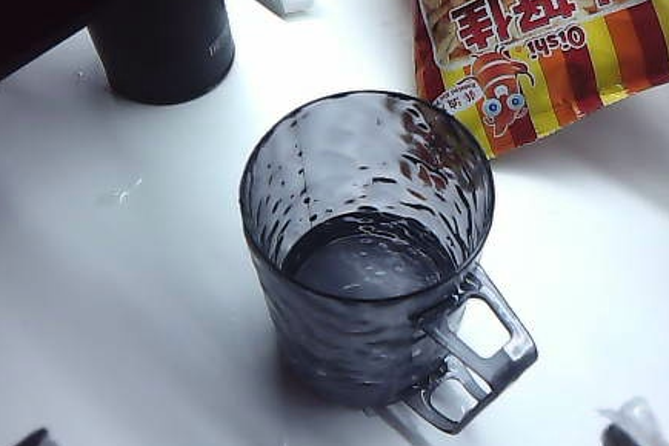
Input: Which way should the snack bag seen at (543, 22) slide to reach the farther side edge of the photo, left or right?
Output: left
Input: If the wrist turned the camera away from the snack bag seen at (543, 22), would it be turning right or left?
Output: left
